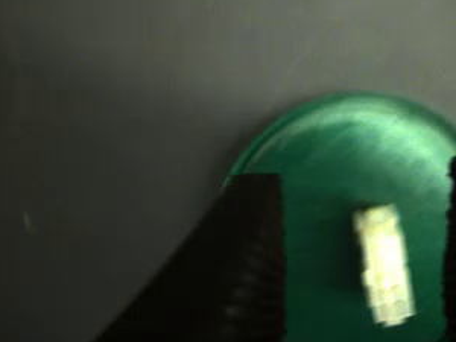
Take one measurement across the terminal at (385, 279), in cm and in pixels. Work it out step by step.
Actual size ≈ 2.6 cm
Edges: (375, 207), (393, 326)
Size in pixels = sqrt((393 - 375)^2 + (326 - 207)^2) = 120 px
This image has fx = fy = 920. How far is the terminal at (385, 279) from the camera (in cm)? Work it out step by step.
Distance from the camera = focal length * actual size / size in pixels = 920 * 2.6 / 120 = 19.9 cm
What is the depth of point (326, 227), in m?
0.21
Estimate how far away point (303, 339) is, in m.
0.21
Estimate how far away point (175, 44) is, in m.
0.20
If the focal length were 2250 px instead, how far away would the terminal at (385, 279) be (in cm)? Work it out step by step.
Distance from the camera = focal length * actual size / size in pixels = 2250 * 2.6 / 120 = 48.8 cm
